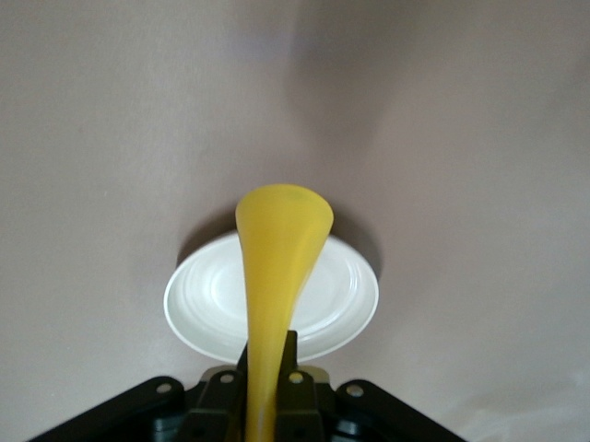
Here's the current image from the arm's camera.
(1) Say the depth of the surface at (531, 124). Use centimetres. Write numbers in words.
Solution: twenty-five centimetres
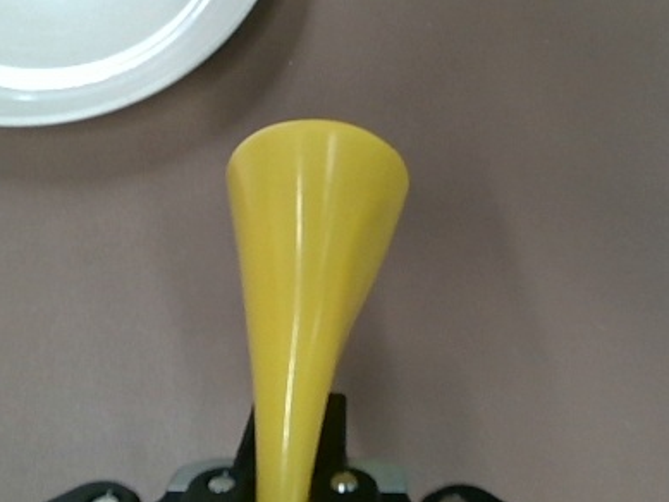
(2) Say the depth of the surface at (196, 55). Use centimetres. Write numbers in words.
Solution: twenty-five centimetres
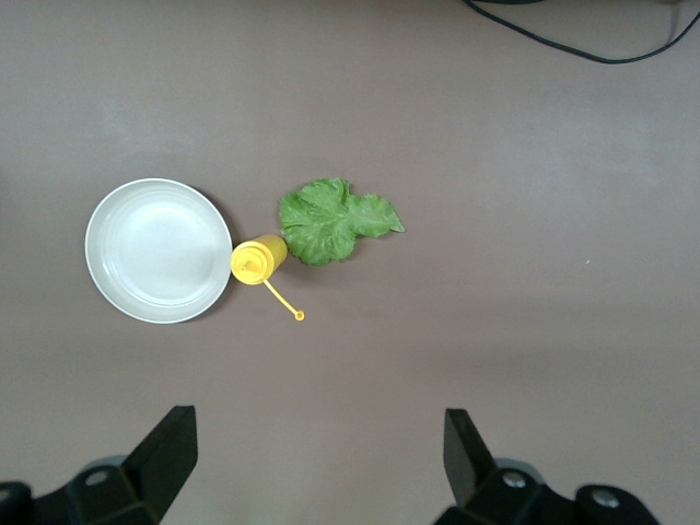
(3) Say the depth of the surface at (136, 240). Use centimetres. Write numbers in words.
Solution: fifty-nine centimetres
